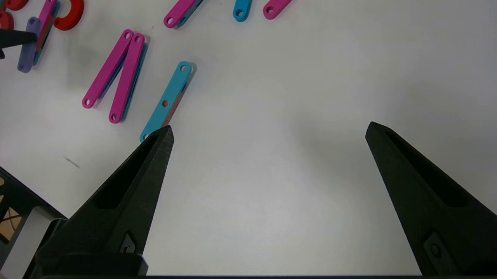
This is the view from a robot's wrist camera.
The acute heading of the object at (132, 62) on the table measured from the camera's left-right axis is 72°.
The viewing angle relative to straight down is 19°.
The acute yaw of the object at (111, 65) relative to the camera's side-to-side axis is 51°.
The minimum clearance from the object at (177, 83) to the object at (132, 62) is 4.5 cm.
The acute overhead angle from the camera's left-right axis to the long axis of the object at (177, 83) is 60°.
